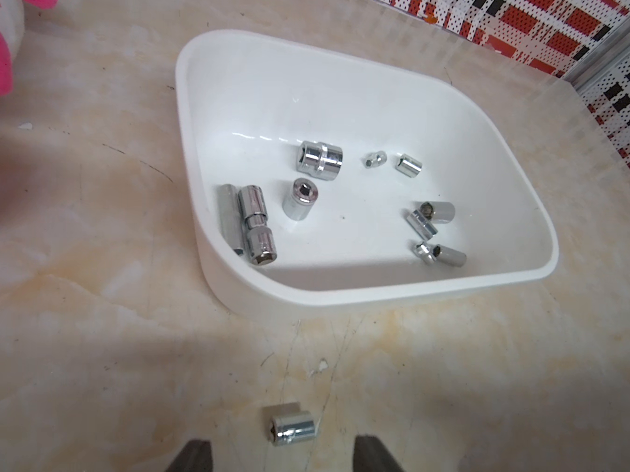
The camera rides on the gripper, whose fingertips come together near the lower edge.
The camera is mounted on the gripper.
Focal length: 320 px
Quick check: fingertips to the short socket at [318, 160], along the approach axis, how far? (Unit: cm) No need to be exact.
18 centimetres.
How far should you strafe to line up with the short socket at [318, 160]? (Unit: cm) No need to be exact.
Right by 3 centimetres.
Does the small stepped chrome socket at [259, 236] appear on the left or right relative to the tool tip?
Left.
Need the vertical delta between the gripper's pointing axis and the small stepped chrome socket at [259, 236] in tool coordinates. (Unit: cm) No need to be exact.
Up by 2 centimetres.
